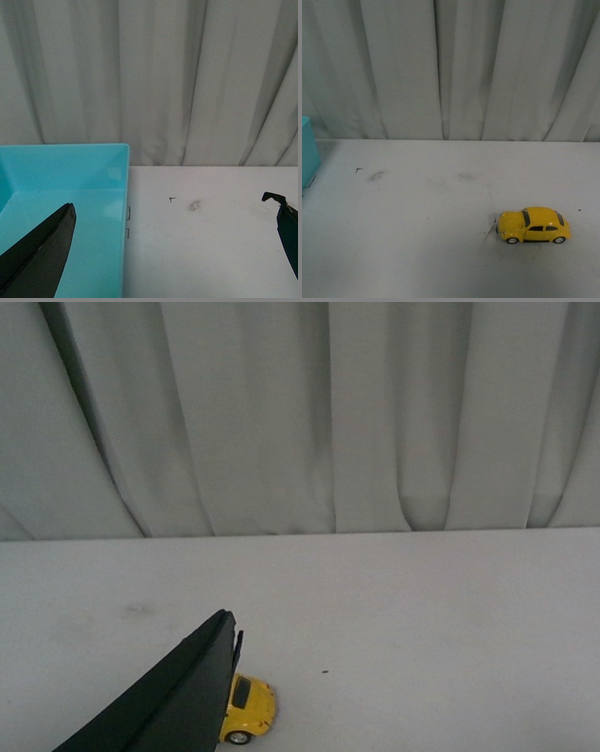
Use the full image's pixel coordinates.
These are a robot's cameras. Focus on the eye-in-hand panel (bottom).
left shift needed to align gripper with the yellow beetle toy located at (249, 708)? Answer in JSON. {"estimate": true}
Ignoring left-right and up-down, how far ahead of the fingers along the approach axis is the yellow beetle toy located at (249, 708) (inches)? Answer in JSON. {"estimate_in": 5.4}
